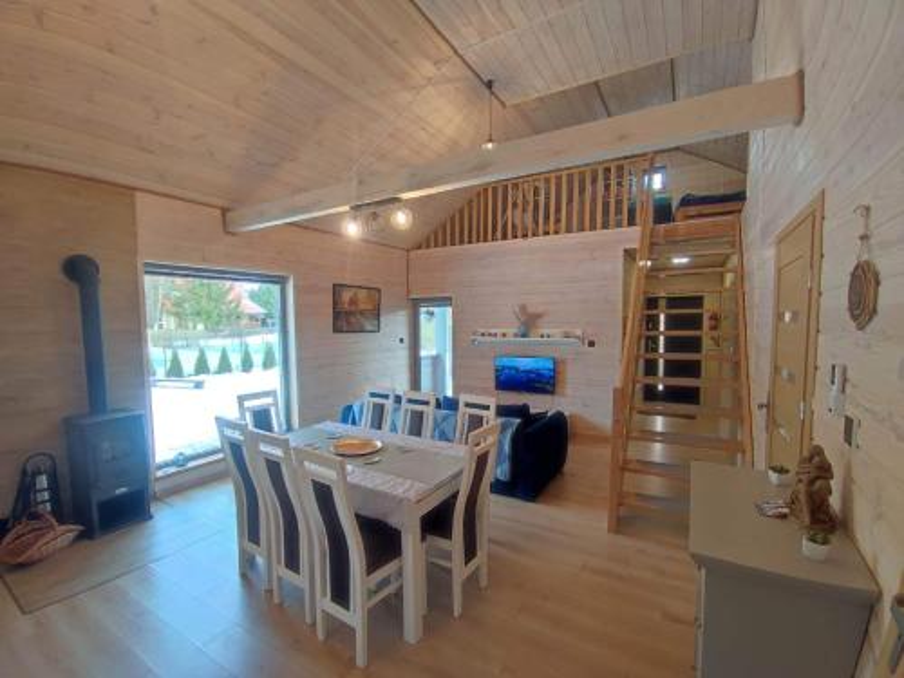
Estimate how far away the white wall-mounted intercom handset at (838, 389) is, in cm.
141.6
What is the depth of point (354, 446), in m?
2.73
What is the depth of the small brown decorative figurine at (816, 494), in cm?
128.6
